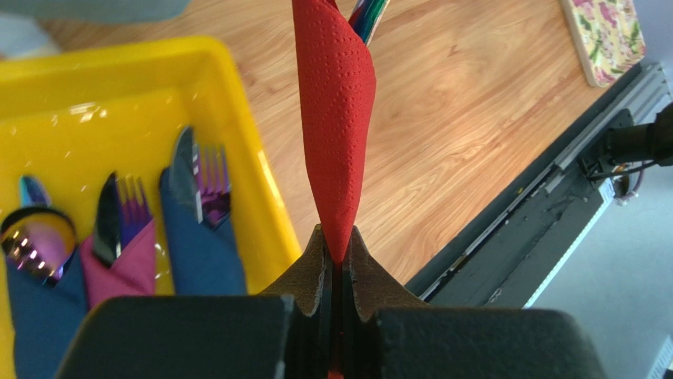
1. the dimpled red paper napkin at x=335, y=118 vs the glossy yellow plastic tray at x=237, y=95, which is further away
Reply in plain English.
The farther one is the glossy yellow plastic tray.
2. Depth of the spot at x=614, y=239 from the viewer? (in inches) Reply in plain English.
Roughly 23.8 in from the viewpoint.
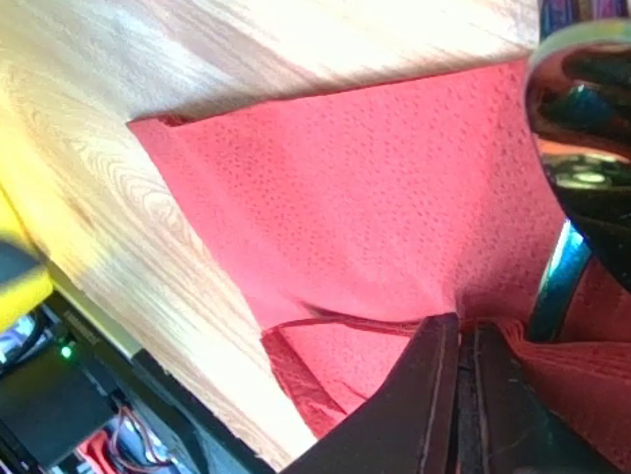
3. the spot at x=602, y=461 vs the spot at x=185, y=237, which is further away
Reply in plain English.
The farther one is the spot at x=185, y=237.
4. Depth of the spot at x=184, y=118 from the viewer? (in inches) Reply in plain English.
Roughly 7.8 in from the viewpoint.
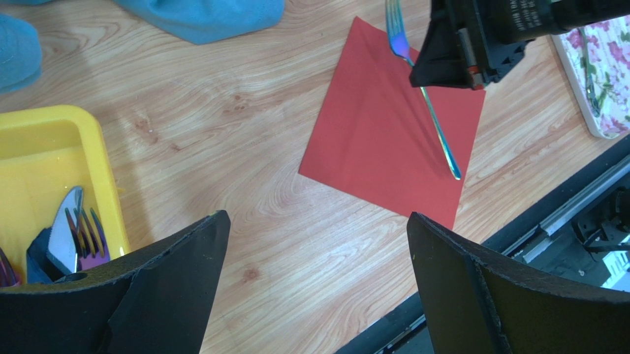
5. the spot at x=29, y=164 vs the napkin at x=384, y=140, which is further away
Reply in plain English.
The farther one is the napkin at x=384, y=140.
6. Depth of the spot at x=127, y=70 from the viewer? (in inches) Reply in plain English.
Roughly 11.6 in from the viewpoint.
